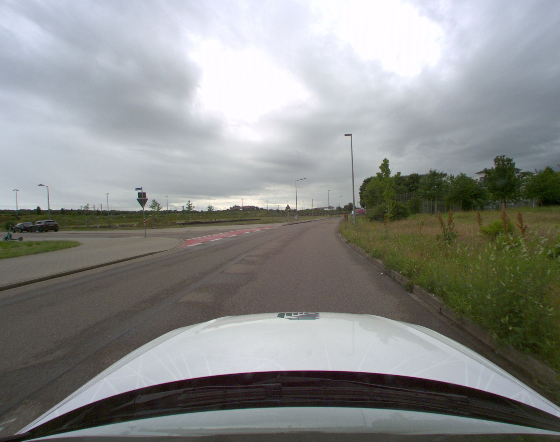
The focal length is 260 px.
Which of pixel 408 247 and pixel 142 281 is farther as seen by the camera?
pixel 408 247

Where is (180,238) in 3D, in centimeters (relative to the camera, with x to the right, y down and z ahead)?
(-642, 109, 1720)

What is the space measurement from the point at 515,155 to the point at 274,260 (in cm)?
4796

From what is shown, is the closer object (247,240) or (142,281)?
(142,281)

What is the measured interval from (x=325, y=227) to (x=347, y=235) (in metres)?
10.7

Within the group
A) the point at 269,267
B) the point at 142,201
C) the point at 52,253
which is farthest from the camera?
the point at 142,201

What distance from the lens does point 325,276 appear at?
5.88 meters

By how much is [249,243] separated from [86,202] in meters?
61.7

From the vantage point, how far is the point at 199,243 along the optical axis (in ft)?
45.1

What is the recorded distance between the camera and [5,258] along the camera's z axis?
9.53m

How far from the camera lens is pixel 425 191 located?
24.9 metres

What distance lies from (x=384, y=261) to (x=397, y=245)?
112 cm

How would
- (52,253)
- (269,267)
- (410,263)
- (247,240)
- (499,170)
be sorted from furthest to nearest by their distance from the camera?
1. (499,170)
2. (247,240)
3. (52,253)
4. (269,267)
5. (410,263)

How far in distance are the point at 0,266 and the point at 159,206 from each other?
59952 millimetres

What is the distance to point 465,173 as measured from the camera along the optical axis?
171 ft

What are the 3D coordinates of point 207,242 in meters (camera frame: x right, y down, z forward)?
(-3.88, 1.13, 14.31)

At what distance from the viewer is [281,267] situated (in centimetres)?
706

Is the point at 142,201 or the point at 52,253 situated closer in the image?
the point at 52,253

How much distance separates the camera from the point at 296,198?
5365 centimetres

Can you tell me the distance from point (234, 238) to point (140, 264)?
7.78m

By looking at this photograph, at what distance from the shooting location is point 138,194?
20.0m

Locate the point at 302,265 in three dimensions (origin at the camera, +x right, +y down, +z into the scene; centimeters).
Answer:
(65, 122, 710)

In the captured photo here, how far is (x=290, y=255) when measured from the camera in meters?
8.89
